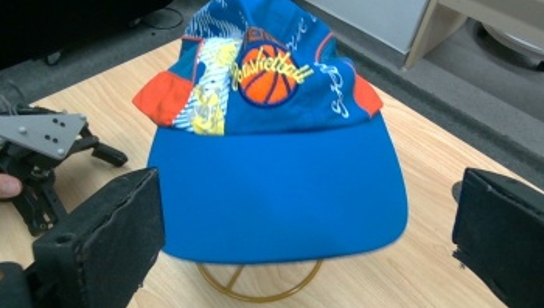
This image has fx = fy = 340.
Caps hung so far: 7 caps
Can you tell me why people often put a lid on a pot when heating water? A lid keeps the heat in, so the water boils faster.
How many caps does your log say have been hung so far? 7 caps
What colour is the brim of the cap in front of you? The brim is bright blue.
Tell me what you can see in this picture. A cap with a basketball design rests on a round-based stand on a wooden table, with dark gripper jaws on both sides and part of another device and a fingertip at the left.
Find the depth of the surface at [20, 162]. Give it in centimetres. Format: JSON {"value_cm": 33.7}
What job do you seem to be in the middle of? I seem to be handling a cap that sits on a stand, either placing it there or taking it off.
